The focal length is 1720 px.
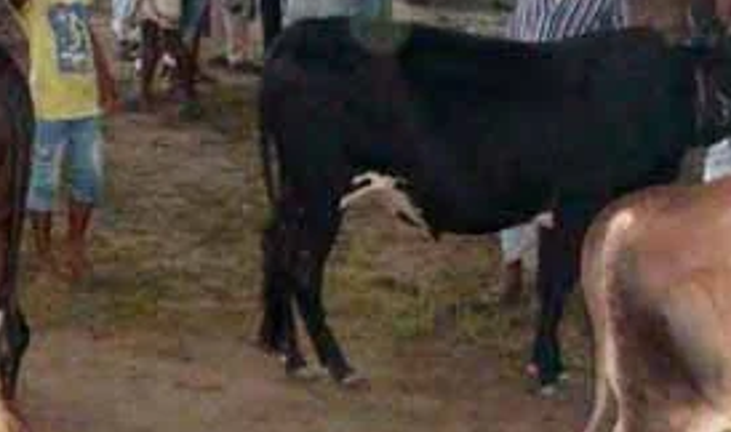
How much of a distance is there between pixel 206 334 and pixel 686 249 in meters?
3.19

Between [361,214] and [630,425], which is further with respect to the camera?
[361,214]

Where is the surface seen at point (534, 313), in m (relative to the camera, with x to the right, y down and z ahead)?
(0.78, 0.45, 8.09)

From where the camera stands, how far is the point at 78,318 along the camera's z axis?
7.59 metres

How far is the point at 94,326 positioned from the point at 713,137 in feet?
8.95

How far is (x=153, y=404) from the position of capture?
6642 millimetres

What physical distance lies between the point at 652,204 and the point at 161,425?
2.31m

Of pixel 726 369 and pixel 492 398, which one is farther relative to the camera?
pixel 492 398

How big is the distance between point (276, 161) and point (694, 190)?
2.63 metres

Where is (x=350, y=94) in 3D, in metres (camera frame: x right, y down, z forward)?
(-0.06, -0.49, 6.97)

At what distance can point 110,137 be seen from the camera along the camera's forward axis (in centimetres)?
1100

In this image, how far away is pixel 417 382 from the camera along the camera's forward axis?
7.15m

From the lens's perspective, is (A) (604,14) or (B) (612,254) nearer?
(B) (612,254)

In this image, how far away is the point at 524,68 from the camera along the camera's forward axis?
7137 mm

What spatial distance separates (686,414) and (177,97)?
7855 mm

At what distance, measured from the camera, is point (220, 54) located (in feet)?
45.4

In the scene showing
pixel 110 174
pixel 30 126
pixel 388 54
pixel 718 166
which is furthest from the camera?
pixel 110 174

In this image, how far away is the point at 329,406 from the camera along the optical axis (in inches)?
267

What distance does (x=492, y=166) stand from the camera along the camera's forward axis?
7058mm

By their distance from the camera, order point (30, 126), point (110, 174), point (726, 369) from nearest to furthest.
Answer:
point (726, 369) → point (30, 126) → point (110, 174)

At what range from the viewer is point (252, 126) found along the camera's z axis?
1161 cm

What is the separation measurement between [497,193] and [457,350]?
838mm

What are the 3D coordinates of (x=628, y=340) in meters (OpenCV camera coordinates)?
(0.72, 0.34, 4.84)
